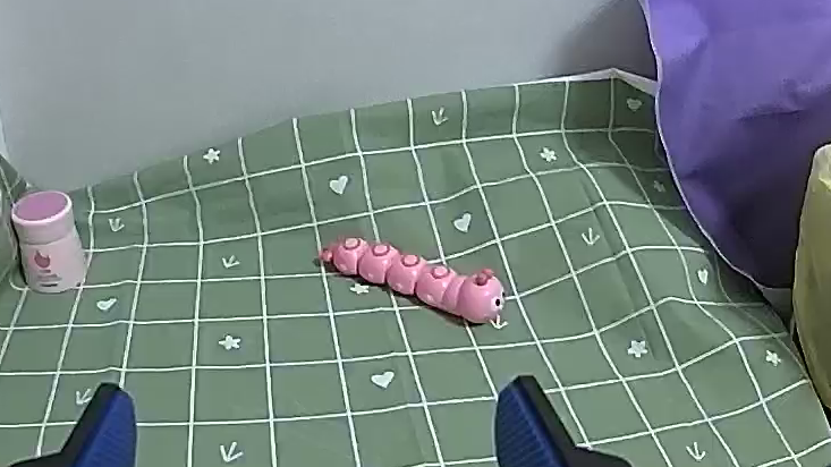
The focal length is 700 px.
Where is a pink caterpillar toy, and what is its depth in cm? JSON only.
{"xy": [416, 280], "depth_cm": 50.9}
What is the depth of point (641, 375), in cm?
44.2
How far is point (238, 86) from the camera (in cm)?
57.1
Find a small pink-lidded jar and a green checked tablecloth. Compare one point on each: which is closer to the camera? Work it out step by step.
Small pink-lidded jar: pixel (44, 240), depth ≈ 50.5 cm
Green checked tablecloth: pixel (320, 444), depth ≈ 40.3 cm
Depths: 40.3 < 50.5
Closer to the camera: green checked tablecloth
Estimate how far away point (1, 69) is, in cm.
54.2
